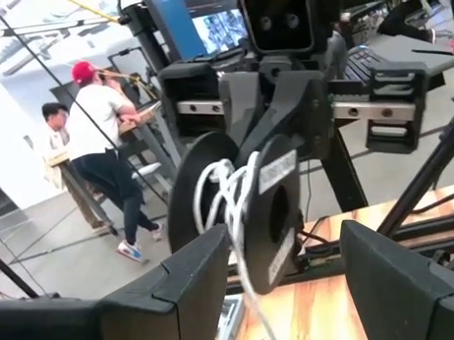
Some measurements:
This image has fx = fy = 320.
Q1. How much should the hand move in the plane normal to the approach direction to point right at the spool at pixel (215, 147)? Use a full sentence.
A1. The planar move that aligns the end effector with the spool at pixel (215, 147) is 1.3 inches to the left and 0.7 inches up.

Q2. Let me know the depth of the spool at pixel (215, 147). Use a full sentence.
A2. The spool at pixel (215, 147) has a depth from the camera of 6.0 inches.

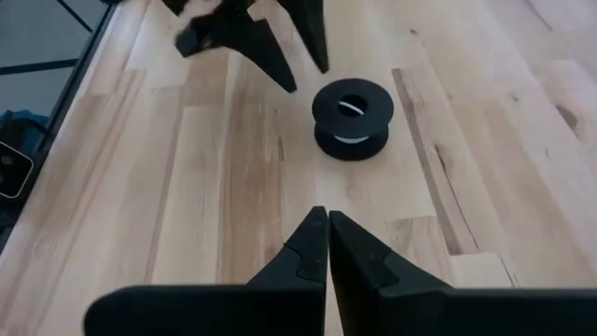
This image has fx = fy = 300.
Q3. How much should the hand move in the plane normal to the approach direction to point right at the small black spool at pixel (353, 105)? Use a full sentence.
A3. The planar move that aligns the end effector with the small black spool at pixel (353, 105) is 1.4 inches to the right and 0.6 inches up.

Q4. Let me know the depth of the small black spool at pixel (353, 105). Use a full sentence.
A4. The small black spool at pixel (353, 105) has a depth from the camera of 10.1 inches.

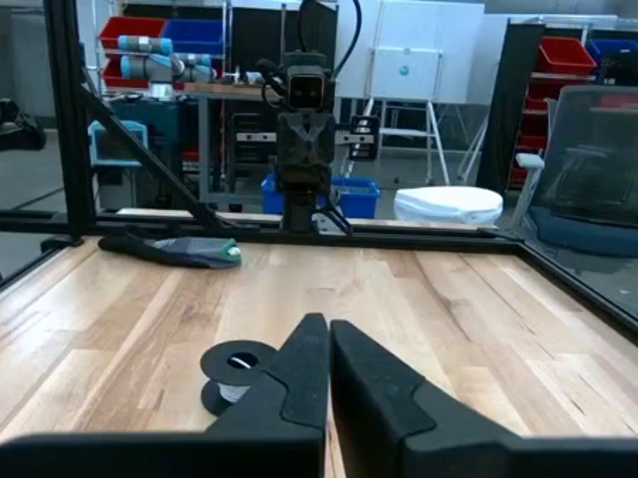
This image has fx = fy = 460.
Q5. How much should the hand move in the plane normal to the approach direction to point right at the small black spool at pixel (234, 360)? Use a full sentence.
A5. The planar move that aligns the end effector with the small black spool at pixel (234, 360) is 2.1 inches to the left and 6.0 inches down.

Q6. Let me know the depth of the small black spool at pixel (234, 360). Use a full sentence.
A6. The small black spool at pixel (234, 360) has a depth from the camera of 14.7 inches.

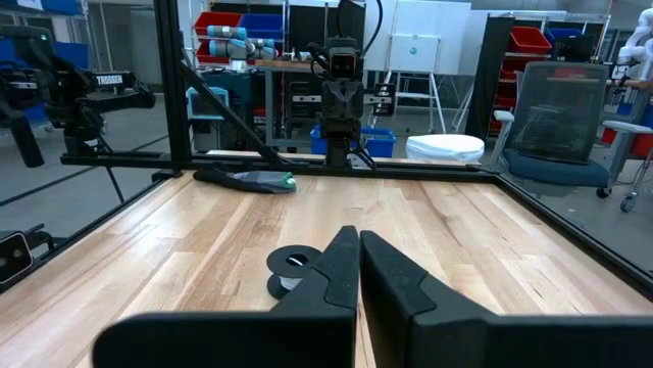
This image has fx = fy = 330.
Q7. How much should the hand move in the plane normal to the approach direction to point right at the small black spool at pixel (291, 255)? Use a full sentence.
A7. The planar move that aligns the end effector with the small black spool at pixel (291, 255) is 2.1 inches to the left and 6.0 inches down.

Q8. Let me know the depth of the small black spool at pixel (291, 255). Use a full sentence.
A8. The small black spool at pixel (291, 255) has a depth from the camera of 15.0 inches.

